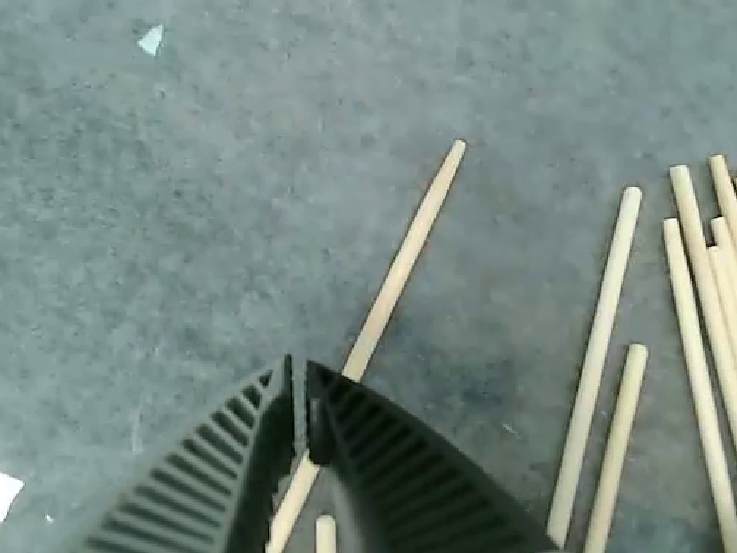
[request] From the camera, how far is point x=342, y=436?
(a) 4.2 in
(b) 2.3 in
(c) 1.3 in
[reply] a
[request] Checking: how far is point x=685, y=435 from point x=667, y=503?
[reply] 0.9 in
[request] Which is at less depth: point x=685, y=435 or point x=76, y=196?
(a) point x=685, y=435
(b) point x=76, y=196
[reply] b
